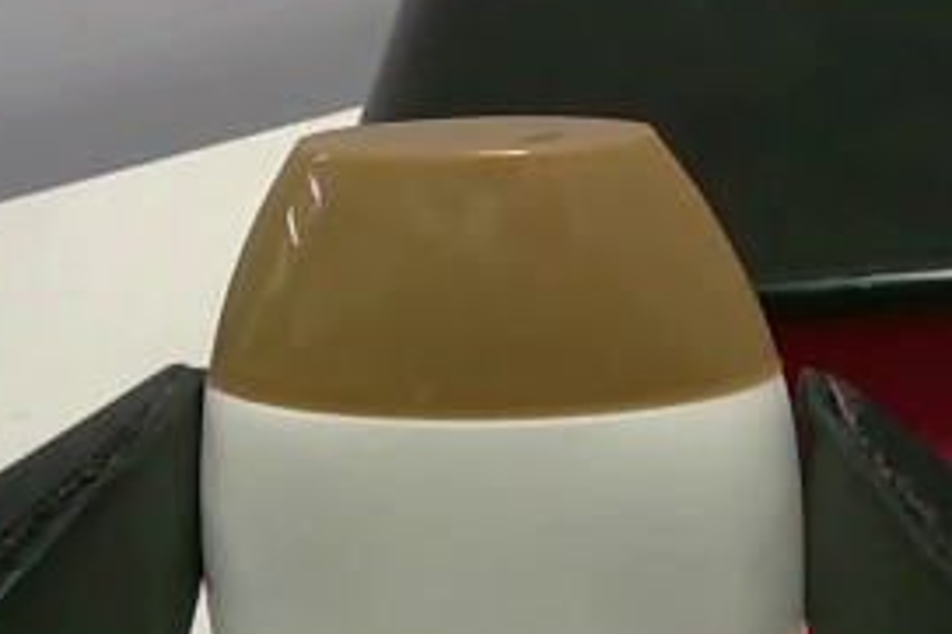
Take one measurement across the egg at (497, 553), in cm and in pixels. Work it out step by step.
True size ~ 5.8 cm
Edges: (204, 553), (799, 553)
Size in the image = 799 - 204 = 595 px
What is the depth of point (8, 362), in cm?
51.2
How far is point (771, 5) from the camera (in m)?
0.254
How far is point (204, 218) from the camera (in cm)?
55.5
